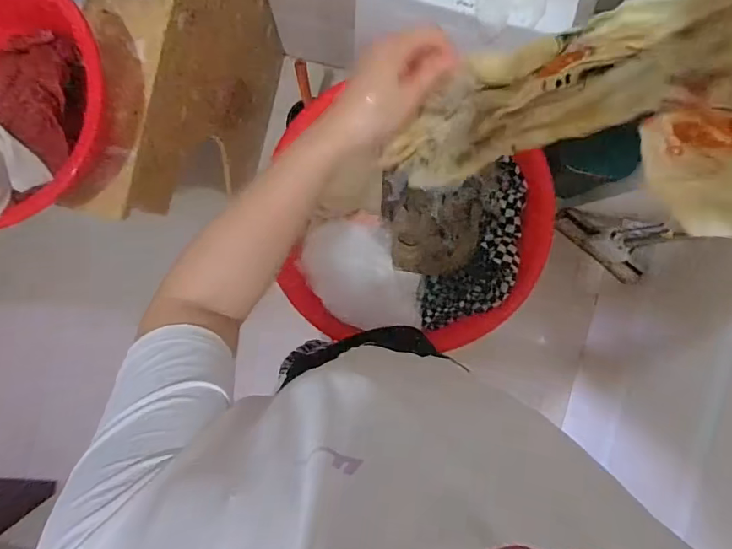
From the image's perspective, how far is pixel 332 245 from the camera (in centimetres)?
91.8

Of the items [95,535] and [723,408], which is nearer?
[95,535]

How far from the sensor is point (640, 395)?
1.366m

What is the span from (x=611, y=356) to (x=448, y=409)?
1.314 meters

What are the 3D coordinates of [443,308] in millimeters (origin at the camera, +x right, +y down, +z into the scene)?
(151, 66, 936)

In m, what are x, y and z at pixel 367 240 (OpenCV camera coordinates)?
(0.003, -0.062, 0.892)

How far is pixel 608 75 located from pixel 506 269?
0.605 meters

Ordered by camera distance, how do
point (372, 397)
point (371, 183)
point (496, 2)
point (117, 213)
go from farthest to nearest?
point (371, 183)
point (496, 2)
point (117, 213)
point (372, 397)

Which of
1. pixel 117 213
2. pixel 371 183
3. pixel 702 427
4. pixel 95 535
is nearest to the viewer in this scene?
pixel 95 535

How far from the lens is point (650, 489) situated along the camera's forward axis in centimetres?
106.8

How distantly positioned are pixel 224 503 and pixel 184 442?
4.7cm

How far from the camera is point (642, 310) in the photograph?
1.364m

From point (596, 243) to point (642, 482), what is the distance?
58.4cm

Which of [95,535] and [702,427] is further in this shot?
[702,427]

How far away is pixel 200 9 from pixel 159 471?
0.798m

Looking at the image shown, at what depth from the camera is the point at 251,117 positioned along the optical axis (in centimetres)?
121.1

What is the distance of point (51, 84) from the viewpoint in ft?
1.911

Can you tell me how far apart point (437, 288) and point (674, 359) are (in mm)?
783

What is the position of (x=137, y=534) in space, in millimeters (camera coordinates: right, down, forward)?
(-107, 122, 225)

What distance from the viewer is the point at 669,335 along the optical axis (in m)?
1.297

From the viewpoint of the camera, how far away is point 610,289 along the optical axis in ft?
4.743

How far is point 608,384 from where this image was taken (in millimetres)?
1476

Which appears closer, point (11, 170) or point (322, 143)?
point (322, 143)
